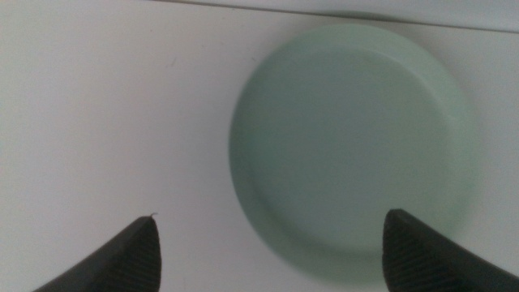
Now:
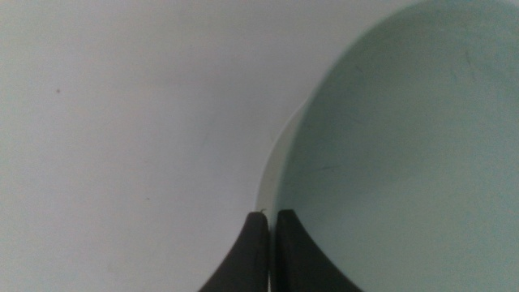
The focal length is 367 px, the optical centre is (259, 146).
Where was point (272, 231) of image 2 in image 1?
on the gripper
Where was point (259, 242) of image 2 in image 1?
on the gripper
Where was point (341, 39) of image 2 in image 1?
out of view
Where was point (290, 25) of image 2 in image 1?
out of view
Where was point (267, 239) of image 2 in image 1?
on the gripper
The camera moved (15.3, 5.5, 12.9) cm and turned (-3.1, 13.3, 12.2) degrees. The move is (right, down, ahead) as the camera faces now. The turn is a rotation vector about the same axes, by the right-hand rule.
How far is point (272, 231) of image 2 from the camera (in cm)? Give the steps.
In image 1: it moves with the camera, so can't triangulate
Estimated depth ≈ 11.3 cm
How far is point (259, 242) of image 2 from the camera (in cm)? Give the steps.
In image 1: it moves with the camera, so can't triangulate
Estimated depth ≈ 9.5 cm
